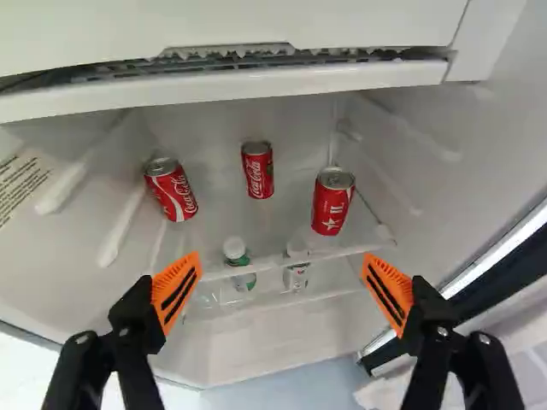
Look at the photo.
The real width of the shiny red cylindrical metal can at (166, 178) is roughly 5.6 centimeters.
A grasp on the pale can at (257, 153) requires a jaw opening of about 5.4 centimeters.
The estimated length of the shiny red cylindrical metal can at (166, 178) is 11.2 centimeters.
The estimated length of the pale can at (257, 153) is 10.8 centimeters.
